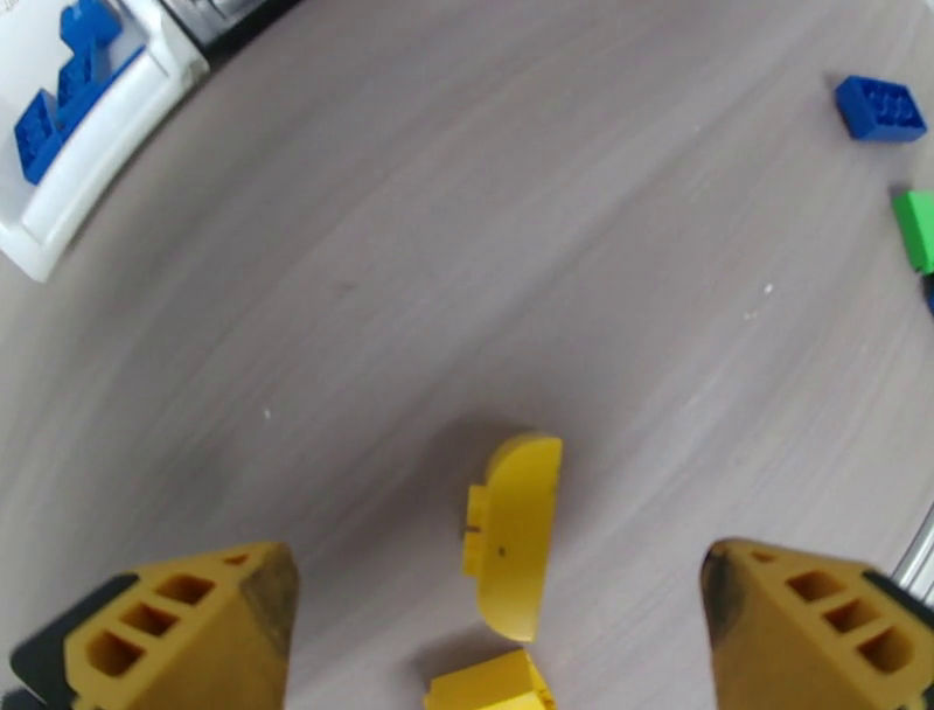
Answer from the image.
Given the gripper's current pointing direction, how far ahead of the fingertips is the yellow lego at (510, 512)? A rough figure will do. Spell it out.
Thirty-four millimetres.

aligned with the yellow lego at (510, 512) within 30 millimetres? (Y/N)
Y.

